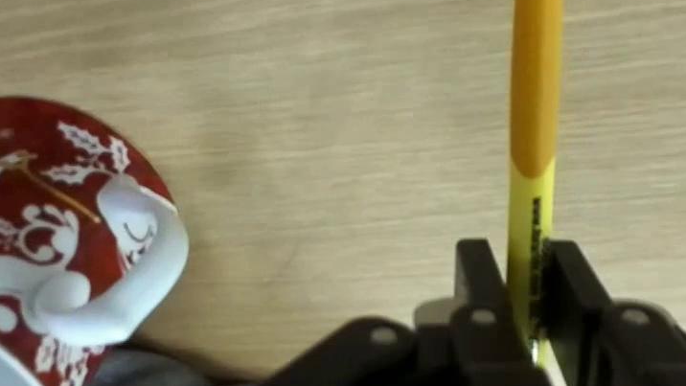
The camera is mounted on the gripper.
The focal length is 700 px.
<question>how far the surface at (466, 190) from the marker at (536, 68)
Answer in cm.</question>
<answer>10.0cm</answer>
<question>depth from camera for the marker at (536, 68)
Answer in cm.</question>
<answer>14.2cm</answer>
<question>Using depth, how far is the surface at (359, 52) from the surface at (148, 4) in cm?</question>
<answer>6.6cm</answer>
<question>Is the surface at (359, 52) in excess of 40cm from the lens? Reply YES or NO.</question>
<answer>NO</answer>
